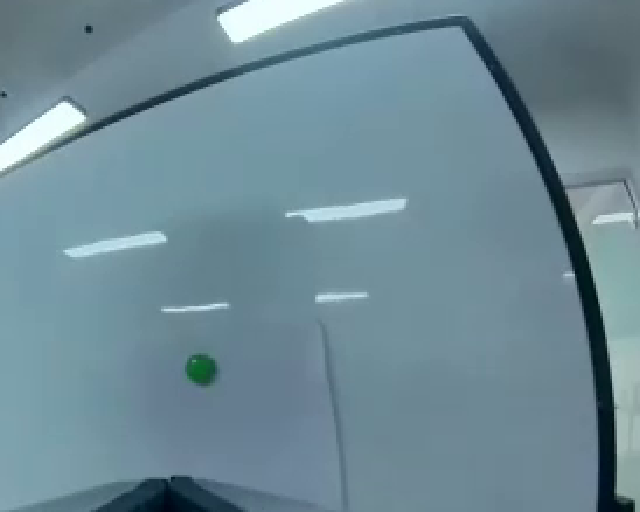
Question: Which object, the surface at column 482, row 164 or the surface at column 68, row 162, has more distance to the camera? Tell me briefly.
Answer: The surface at column 68, row 162 lies farther out.

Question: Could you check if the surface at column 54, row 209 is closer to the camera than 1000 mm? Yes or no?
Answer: Yes

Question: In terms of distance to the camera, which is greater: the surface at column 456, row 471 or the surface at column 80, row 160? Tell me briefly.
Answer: The surface at column 80, row 160 is further away.

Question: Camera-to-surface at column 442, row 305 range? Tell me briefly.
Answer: That's 341 mm.

